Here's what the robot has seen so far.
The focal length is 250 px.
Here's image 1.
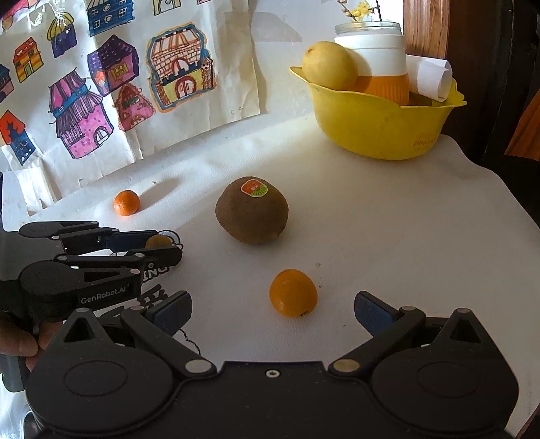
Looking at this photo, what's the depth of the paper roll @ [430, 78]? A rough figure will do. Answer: Looks like 21 centimeters.
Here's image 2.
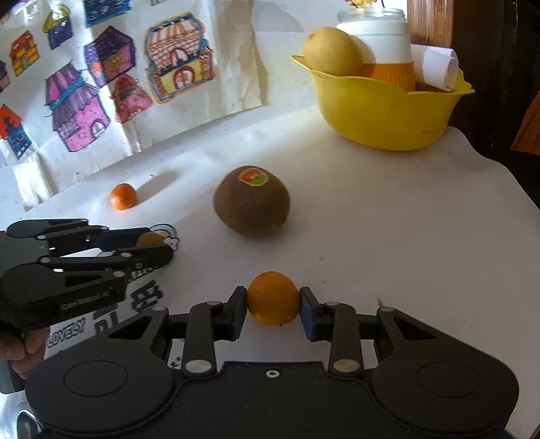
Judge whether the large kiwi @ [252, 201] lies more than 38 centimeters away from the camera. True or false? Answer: false
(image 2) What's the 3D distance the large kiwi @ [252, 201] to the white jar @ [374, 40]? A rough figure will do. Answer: Roughly 20 centimeters in a straight line.
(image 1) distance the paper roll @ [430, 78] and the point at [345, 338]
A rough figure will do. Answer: My estimate is 29 centimeters.
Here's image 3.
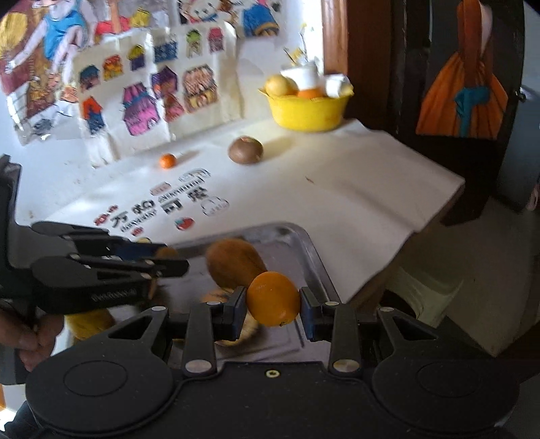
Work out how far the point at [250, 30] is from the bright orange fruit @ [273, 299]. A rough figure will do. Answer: Around 61 centimeters, point to point.
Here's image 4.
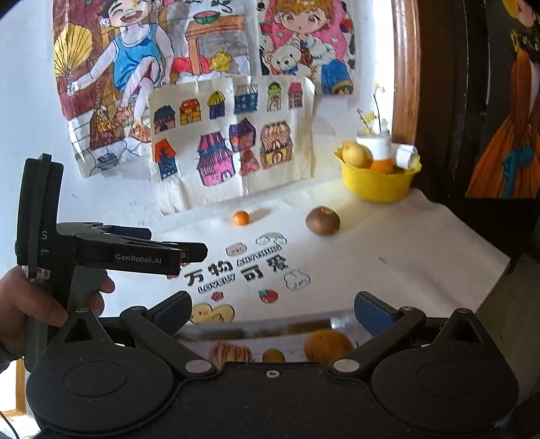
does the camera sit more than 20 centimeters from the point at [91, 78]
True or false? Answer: true
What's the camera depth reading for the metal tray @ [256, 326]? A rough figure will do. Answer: I'd say 32 centimeters.
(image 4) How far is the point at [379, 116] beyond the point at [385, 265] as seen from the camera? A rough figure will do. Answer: My estimate is 17 centimeters.
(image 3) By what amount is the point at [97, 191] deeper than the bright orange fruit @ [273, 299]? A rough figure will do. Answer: Around 32 centimeters, I think.
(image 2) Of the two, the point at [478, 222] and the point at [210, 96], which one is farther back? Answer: the point at [210, 96]
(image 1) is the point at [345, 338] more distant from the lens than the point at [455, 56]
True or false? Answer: false
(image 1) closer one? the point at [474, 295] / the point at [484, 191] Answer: That's the point at [474, 295].
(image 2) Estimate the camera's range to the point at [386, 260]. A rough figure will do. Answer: Roughly 18 centimeters from the viewpoint.
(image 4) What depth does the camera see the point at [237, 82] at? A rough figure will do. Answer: I'd say 42 centimeters.
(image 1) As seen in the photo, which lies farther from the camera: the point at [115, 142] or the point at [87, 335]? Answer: Farther: the point at [115, 142]
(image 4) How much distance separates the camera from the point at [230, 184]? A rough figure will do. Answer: Somewhere near 53 centimeters.
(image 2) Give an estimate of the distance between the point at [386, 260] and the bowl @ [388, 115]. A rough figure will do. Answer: Looks like 14 centimeters.
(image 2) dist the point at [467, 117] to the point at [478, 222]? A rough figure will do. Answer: Roughly 29 centimeters.
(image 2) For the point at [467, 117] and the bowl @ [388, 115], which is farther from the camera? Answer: The point at [467, 117] is further.
